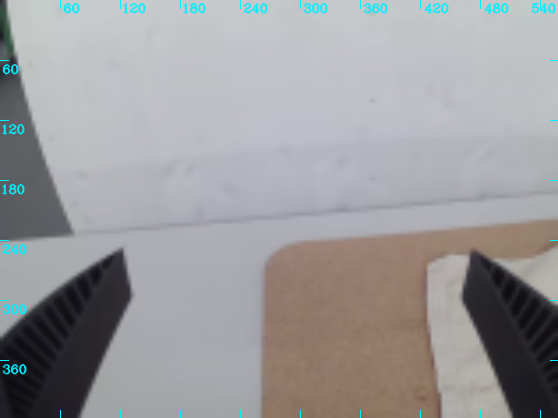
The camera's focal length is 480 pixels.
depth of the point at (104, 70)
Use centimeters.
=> Its depth is about 63.3cm.
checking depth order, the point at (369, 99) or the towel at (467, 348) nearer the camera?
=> The towel at (467, 348) is the nearer one.
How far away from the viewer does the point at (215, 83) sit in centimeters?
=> Close to 67.3cm.
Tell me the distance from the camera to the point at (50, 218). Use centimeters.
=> Maybe 168.2cm.
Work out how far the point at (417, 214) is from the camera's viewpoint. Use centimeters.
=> The depth is 50.1cm.
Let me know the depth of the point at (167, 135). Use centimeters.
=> I'd estimate 72.9cm.
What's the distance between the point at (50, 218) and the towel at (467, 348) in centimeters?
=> Best guess: 175.1cm.
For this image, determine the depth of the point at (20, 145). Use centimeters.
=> Somewhere near 223.6cm.
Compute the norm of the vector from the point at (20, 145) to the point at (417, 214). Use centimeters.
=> It's about 246.1cm.
